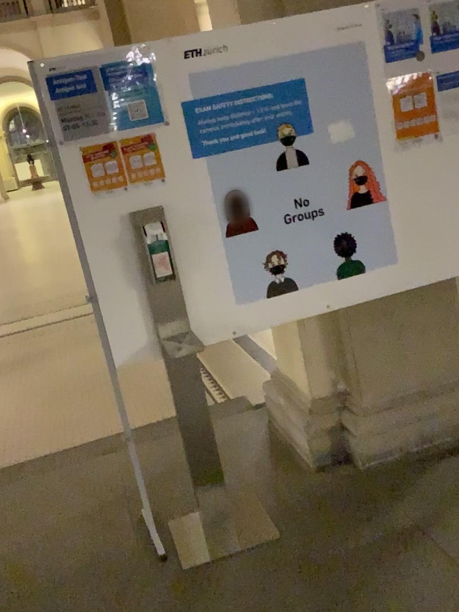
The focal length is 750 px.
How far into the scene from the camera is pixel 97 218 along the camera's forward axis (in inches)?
112

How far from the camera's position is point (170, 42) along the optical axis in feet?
9.29

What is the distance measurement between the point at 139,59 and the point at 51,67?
32 centimetres

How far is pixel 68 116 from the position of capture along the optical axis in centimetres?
275

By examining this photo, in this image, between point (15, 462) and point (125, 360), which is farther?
point (15, 462)

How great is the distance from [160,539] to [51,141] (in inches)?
64.3

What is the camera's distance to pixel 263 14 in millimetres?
3055

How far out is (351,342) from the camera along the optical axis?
11.0 ft

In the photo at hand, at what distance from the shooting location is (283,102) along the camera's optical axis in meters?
2.95

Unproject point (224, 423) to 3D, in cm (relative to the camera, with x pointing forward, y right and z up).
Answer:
(412, -3, -65)

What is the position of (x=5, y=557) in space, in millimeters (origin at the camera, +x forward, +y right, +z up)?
(3258, -961, -1080)

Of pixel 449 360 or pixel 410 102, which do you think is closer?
pixel 410 102

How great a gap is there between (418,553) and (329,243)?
1.26 meters

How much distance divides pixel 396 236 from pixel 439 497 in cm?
110

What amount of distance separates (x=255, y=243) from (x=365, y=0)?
43.0 inches

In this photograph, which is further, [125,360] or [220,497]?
[220,497]

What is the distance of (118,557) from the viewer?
3.05m

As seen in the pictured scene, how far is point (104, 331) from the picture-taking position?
2919 mm

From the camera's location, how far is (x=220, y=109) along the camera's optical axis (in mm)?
2889

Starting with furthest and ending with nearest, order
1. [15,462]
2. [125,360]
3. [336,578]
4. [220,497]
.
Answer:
[15,462]
[220,497]
[125,360]
[336,578]

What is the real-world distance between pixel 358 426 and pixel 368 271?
702mm

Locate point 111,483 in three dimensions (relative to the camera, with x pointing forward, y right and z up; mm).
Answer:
(3735, -585, -879)

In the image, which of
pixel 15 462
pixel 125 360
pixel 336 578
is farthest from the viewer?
pixel 15 462
